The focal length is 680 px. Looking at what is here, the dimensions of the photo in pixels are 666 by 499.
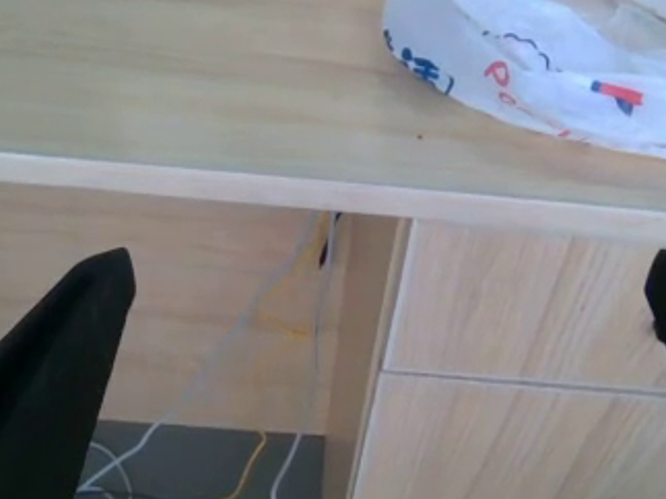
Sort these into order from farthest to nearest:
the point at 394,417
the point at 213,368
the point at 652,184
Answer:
the point at 213,368 → the point at 394,417 → the point at 652,184

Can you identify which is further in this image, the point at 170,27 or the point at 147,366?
the point at 147,366

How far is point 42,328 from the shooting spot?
0.331 ft

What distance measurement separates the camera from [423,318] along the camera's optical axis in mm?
404

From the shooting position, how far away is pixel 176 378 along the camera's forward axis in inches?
45.92

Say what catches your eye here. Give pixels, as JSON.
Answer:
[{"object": "shopping bag", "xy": [617, 38]}]

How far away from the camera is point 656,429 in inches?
18.38

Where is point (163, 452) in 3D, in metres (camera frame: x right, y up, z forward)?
(-0.306, -0.369, 1.203)

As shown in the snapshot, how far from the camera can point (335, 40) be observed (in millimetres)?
480

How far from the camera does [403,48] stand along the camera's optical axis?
1.370ft

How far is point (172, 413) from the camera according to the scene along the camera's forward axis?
123.0 cm

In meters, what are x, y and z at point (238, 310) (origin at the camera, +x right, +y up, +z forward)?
(-0.147, -0.096, 1.047)

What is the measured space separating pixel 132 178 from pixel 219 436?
961 mm

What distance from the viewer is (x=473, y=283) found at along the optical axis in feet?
1.262

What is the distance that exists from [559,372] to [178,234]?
64.8 centimetres

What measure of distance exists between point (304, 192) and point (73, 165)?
11.9 centimetres

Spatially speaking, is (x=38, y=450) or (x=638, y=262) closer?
(x=38, y=450)

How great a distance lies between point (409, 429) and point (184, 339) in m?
0.689
